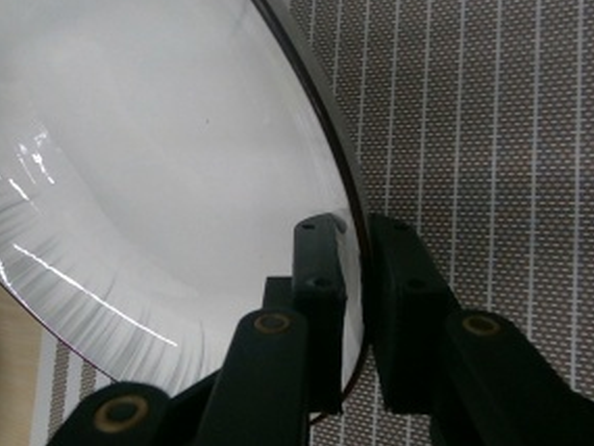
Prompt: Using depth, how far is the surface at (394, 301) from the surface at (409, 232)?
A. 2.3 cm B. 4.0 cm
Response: A

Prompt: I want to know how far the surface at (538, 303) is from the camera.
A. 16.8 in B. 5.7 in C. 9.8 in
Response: B

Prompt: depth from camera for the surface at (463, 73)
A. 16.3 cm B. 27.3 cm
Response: A

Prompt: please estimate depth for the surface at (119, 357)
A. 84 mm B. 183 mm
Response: B

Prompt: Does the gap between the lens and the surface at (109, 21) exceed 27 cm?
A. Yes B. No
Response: B

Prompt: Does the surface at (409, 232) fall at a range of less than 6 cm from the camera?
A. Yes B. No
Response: B

